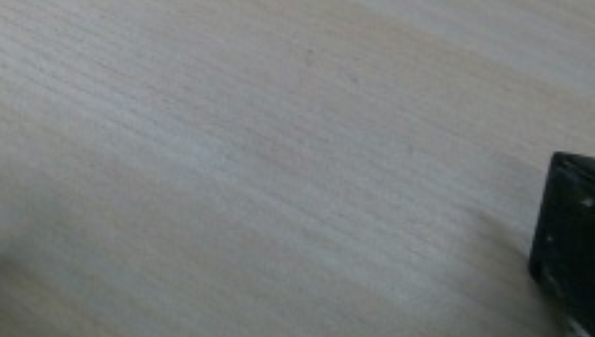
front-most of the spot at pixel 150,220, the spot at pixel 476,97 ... The spot at pixel 150,220
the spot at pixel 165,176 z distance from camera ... 105 millimeters
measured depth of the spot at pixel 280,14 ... 124 millimeters
